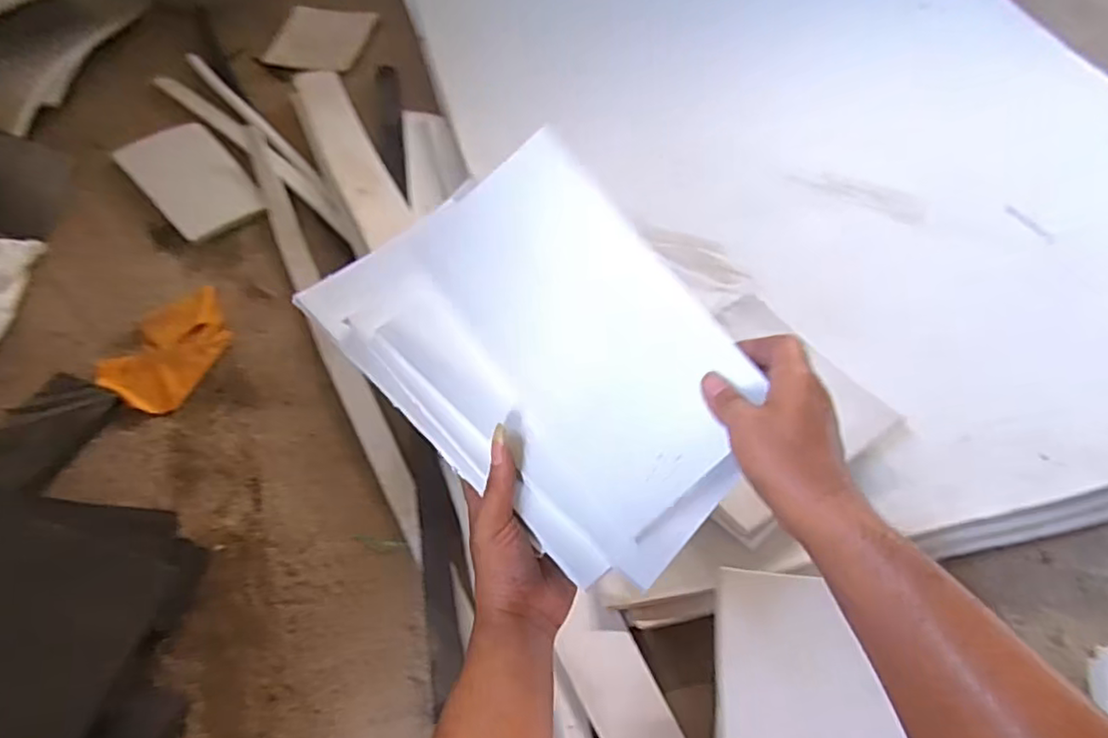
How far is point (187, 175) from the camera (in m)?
1.09
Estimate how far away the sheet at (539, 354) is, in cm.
47.0
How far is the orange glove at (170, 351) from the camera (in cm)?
93.8
